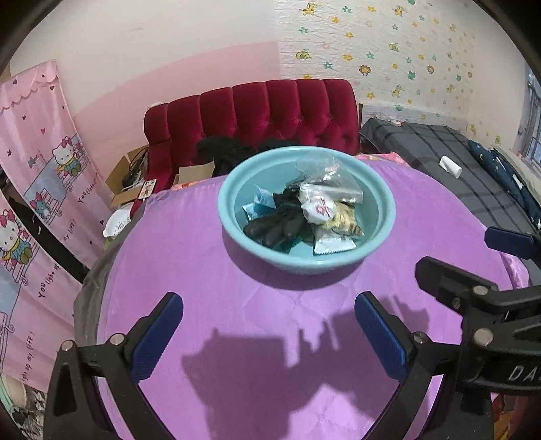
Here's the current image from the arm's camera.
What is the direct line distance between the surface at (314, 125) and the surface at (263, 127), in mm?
~289 mm

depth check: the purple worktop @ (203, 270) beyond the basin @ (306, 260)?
yes

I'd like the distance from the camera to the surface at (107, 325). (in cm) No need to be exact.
26 cm.

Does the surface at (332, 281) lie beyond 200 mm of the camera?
yes

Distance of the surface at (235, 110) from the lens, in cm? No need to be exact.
Its depth is about 95 cm.

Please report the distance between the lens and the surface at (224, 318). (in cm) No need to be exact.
Its depth is about 28 cm.

